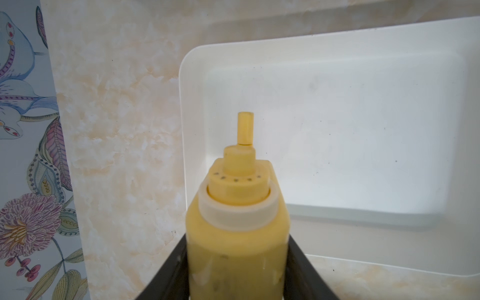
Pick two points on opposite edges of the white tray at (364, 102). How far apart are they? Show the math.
Real size ≈ 18.7 cm
Edge pixels: (329, 33), (329, 256)
Size in pixels = 256 − 33 = 223 px
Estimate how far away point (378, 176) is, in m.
0.173
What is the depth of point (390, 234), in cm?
17.0
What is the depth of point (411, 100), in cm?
15.9
